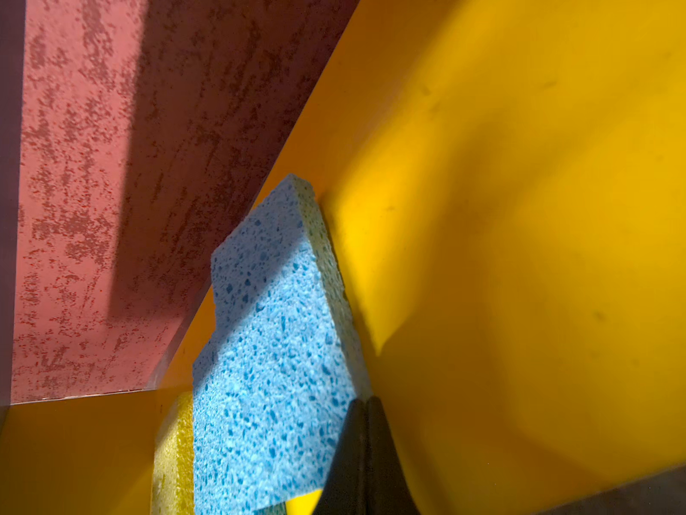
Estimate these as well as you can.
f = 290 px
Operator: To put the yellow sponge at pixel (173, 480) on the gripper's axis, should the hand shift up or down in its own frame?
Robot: Move the gripper down.
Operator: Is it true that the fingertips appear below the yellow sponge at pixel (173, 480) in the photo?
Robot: No.
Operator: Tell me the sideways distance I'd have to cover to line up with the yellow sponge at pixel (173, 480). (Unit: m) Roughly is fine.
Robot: About 0.13 metres to the left.
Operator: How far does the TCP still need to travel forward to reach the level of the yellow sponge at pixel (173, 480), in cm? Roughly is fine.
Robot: 5 centimetres in the pointing direction.
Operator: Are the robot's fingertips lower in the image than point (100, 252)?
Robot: Yes.
